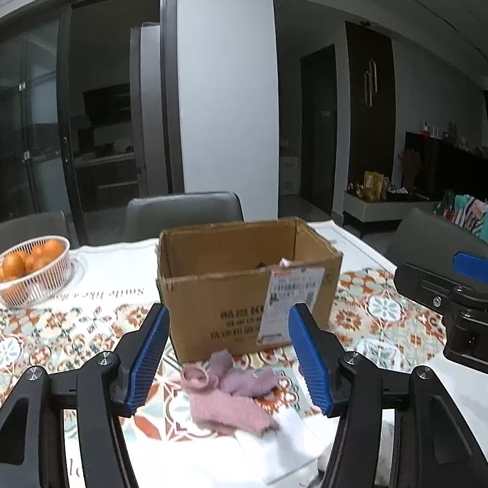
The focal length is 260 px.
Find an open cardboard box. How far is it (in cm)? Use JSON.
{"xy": [249, 293], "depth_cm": 30.3}
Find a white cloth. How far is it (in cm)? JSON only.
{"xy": [282, 445], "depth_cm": 22.3}
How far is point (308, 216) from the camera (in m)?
3.004
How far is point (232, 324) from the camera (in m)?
0.320
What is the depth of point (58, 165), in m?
1.389
